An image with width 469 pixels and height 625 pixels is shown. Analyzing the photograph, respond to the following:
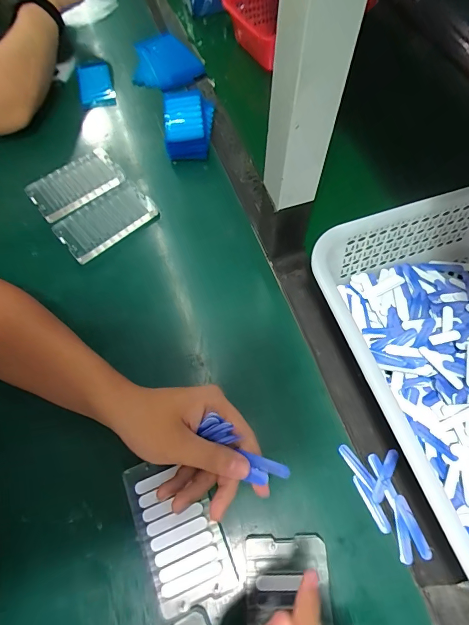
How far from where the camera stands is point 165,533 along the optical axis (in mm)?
322

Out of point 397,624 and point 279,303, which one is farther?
point 279,303

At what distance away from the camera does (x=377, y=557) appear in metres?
0.318

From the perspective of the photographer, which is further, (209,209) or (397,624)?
(209,209)

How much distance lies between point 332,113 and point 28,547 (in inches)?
17.64

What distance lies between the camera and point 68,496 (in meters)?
0.344

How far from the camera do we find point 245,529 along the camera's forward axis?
323mm

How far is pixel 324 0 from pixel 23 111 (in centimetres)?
44.7

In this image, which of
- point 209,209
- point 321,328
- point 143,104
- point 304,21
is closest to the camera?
point 304,21

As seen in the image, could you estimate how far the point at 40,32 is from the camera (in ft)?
1.912

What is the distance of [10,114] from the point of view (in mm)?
484

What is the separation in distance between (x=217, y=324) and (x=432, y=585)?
1.012ft

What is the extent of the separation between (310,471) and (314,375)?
94 millimetres

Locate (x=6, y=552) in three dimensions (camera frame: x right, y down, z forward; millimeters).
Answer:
(-204, 214, 330)

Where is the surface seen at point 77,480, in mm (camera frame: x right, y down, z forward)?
(-147, 158, 347)

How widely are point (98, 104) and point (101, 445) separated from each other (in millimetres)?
534

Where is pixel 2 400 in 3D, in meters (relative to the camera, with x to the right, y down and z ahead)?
(-0.231, 0.088, 0.367)

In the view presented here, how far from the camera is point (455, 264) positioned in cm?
44.8

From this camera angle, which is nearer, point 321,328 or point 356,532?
point 356,532

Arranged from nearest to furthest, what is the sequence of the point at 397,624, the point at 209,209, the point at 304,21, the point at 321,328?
the point at 304,21
the point at 397,624
the point at 321,328
the point at 209,209

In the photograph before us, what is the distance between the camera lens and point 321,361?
1.313 ft

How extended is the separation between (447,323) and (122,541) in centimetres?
38.4

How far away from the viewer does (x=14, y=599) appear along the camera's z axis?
31.5 cm
